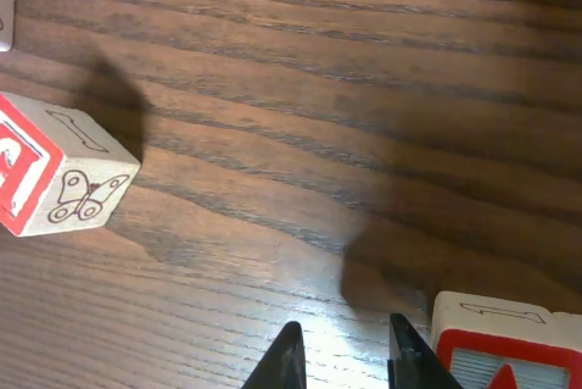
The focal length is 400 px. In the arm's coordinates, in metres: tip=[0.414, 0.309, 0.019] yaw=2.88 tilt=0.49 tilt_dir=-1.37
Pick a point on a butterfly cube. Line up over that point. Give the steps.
Butterfly cube: at (48, 170)
Going straight down, the gripper lands at: (353, 325)
Gap right in the image ≈ -0.077 m
Gap up in the image ≈ 0.045 m
Image right, in the arm's axes = (cos(yaw), sin(yaw)) = (cos(2.88), sin(2.88)) = (-0.966, 0.259)
Image up, in the arm's axes = (-sin(yaw), cos(yaw)) = (-0.259, -0.966)
Move = gap right * image right + gap up * image up = -0.077 * (-0.966, 0.259) + 0.045 * (-0.259, -0.966) = (0.063, -0.063) m
Goal = tip + move = (0.414, 0.309) + (0.063, -0.063) = (0.477, 0.246) m
Length of the move = sqrt(0.063^2 + (-0.063)^2) = 0.089 m
Lined up to begin with (within 0.02 m)? 0.089 >= 0.02, so no
